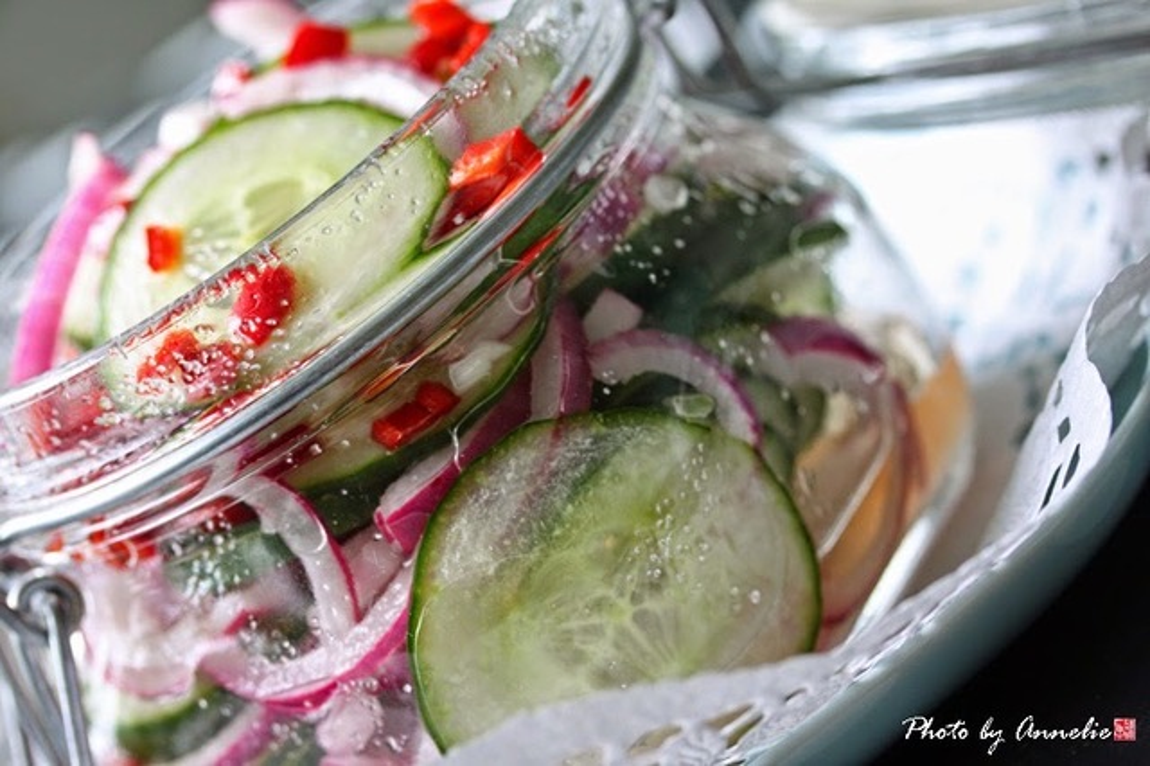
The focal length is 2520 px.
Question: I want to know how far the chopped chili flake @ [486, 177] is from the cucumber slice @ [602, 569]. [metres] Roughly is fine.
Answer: Roughly 0.04 m.

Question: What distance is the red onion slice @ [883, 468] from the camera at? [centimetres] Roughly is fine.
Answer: Roughly 30 cm.

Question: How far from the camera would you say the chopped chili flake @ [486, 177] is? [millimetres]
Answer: Roughly 270 mm.

